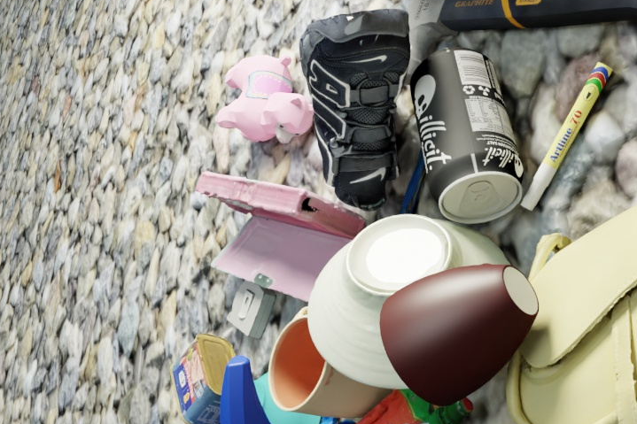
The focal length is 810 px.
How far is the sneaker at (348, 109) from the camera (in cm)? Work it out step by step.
Edge pixels: (359, 11), (359, 209)
Physical size across the line of sight ≈ 18.4 cm
Size in the image = 209 - 11 = 198 px
Distance from the camera = focal length · physical size / size in the image = 810 · 18.4 / 198 = 75.3 cm
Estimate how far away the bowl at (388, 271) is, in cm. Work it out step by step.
Edge pixels: (461, 225), (340, 373)
Physical size across the line of sight ≈ 15.4 cm
Size in the image = √((461 - 340)² + (373 - 225)²) = 191 px
Distance from the camera = focal length · physical size / size in the image = 810 · 15.4 / 191 = 65.3 cm
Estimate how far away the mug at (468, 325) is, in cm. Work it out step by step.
Edge pixels: (390, 363), (535, 291)
Physical size across the line of sight ≈ 11.1 cm
Size in the image = √((535 - 390)² + (363 - 291)²) = 162 px
Distance from the camera = focal length · physical size / size in the image = 810 · 11.1 / 162 = 55.5 cm
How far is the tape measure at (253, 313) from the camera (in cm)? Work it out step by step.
Edge pixels: (265, 288), (244, 335)
Physical size across the line of sight ≈ 6.0 cm
Size in the image = √((265 - 244)² + (335 - 288)²) = 51 px
Distance from the camera = focal length · physical size / size in the image = 810 · 6.0 / 51 = 95.3 cm
